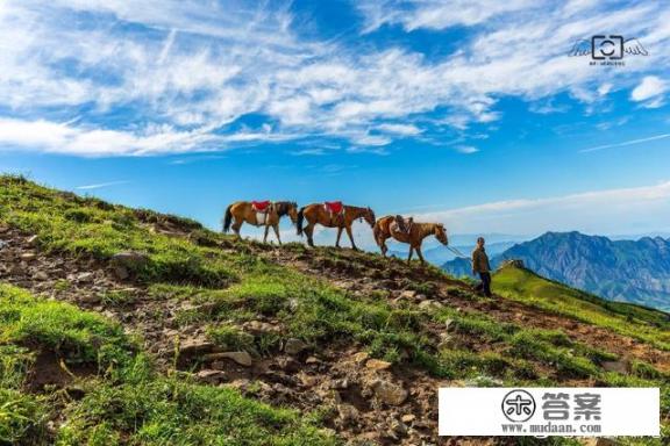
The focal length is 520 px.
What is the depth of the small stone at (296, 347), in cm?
832.8
